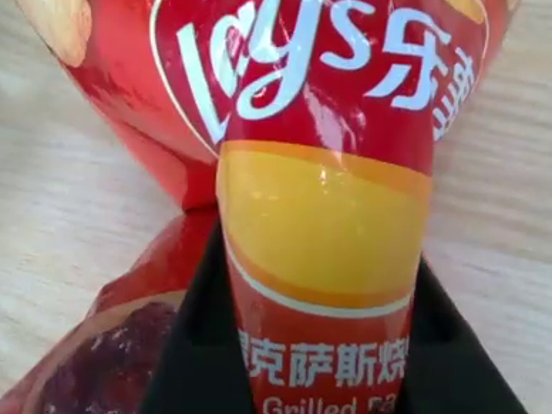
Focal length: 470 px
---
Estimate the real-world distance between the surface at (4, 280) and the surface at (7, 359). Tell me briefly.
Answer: Roughly 3.2 centimetres.
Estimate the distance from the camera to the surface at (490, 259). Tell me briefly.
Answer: Looks like 17.1 centimetres.
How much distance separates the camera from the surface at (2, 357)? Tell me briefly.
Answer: Roughly 18.3 centimetres.
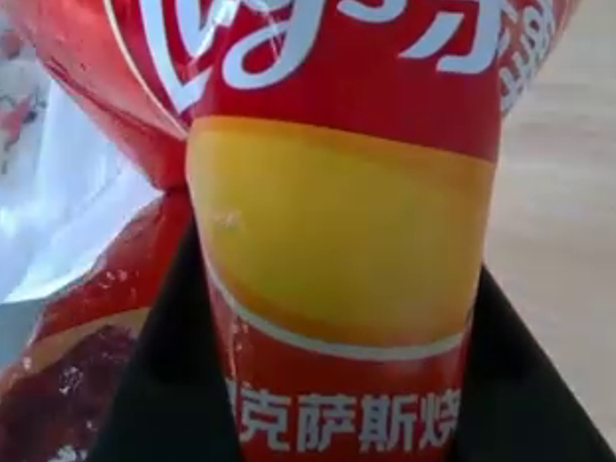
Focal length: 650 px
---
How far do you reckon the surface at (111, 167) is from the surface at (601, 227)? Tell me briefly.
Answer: Just about 21.2 centimetres.
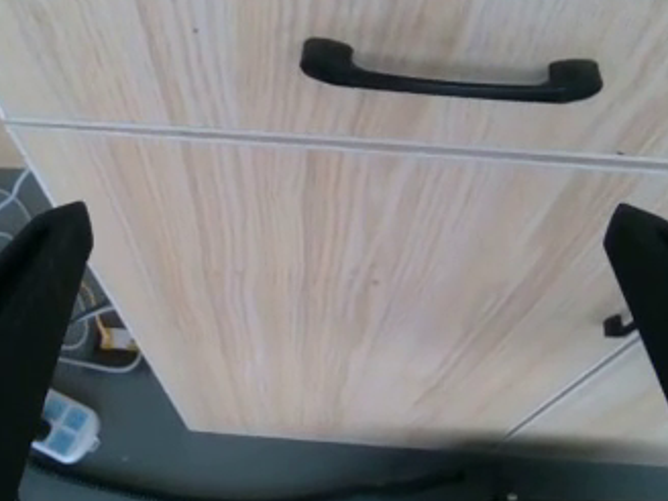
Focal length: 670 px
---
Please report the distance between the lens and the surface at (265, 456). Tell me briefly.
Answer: About 98.6 centimetres.
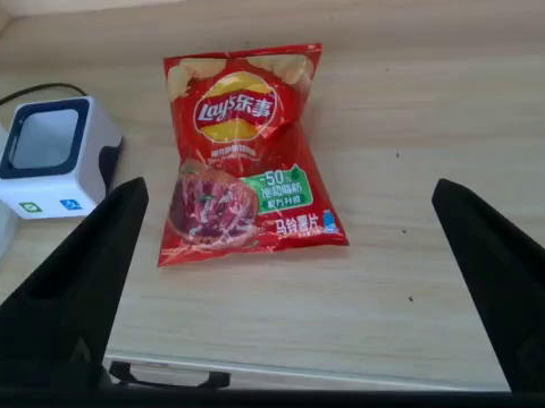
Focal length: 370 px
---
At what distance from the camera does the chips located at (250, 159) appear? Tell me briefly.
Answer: Depth: 33.8 centimetres.
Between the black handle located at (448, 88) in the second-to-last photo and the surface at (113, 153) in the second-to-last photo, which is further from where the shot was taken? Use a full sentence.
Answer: It would be the surface at (113, 153) in the second-to-last photo.
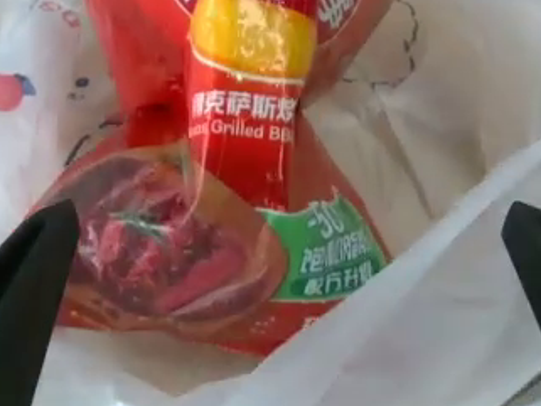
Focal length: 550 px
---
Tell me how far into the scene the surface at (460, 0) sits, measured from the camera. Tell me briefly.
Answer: Approximately 27.5 centimetres.
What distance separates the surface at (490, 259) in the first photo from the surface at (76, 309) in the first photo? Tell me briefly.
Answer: Roughly 16.2 centimetres in a straight line.
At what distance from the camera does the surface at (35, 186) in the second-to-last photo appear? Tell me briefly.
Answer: Approximately 33.4 centimetres.
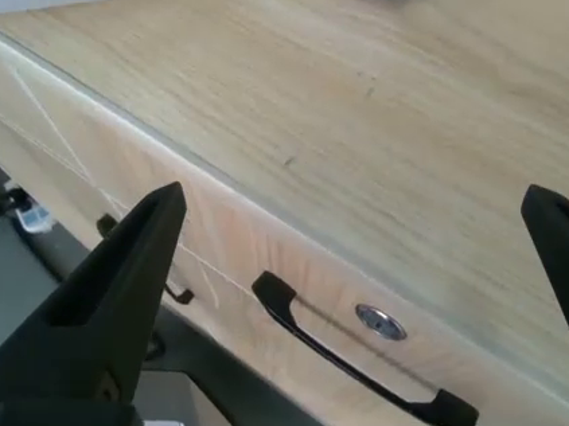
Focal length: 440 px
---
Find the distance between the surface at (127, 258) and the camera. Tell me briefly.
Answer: 9.3 centimetres, roughly.
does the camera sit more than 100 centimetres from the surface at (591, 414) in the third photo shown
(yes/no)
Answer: no
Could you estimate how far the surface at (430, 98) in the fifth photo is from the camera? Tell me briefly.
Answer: Its depth is about 29.0 centimetres.
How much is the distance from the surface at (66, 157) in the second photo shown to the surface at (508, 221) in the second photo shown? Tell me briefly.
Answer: My estimate is 19.9 centimetres.
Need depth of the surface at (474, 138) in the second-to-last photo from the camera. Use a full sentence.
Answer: The surface at (474, 138) in the second-to-last photo sits about 27.8 centimetres away.
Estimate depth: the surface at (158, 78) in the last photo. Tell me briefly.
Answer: I'd say 23.1 centimetres.
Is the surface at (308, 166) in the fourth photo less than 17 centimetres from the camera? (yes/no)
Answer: no
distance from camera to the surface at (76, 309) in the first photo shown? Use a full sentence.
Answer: The camera is 18.6 centimetres from the surface at (76, 309) in the first photo shown.
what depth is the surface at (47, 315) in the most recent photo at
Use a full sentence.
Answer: The camera is 7.9 centimetres from the surface at (47, 315) in the most recent photo.
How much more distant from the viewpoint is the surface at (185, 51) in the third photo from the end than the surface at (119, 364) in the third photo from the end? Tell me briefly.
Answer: Approximately 19.2 centimetres.
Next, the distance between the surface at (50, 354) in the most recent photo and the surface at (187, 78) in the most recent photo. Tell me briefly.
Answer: I get 18.4 centimetres.
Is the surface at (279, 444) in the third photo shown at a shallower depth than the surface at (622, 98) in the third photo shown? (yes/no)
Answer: no
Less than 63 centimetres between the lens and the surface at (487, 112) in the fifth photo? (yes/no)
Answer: yes
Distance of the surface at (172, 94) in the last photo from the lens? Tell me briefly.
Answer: Its depth is about 22.7 centimetres.
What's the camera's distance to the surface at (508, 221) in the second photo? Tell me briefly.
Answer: Depth: 27.4 centimetres.
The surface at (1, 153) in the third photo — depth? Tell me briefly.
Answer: 108.2 centimetres.
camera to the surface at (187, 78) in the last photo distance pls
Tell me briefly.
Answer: Close to 23.1 centimetres.
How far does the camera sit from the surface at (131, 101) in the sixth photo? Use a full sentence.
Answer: The surface at (131, 101) in the sixth photo sits about 22.7 centimetres away.
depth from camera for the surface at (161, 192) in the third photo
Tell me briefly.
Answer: Roughly 40.7 centimetres from the viewpoint.
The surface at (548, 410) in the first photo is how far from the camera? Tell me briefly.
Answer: 15.6 centimetres from the camera.
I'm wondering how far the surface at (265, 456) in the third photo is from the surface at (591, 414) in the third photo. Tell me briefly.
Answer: Around 45.4 centimetres.
